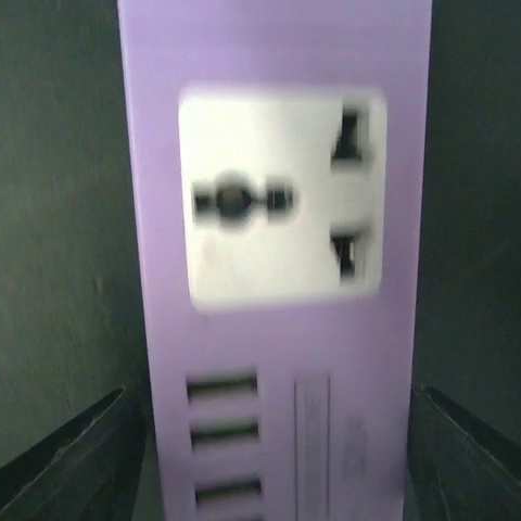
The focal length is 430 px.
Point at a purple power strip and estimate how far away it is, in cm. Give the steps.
Location: (278, 348)
Edge pixels: (140, 260), (417, 260)
Size in pixels = 417 − 140 = 277 px
True size ≈ 5.2 cm
Depth = focal length × true size ÷ size in pixels = 430 × 5.2 ÷ 277 = 8.1 cm
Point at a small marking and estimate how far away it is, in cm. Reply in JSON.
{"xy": [357, 447], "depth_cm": 8.8}
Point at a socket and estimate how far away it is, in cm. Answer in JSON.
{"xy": [283, 201], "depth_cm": 7.5}
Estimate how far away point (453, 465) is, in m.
0.07
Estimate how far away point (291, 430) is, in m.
0.09
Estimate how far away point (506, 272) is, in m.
0.12
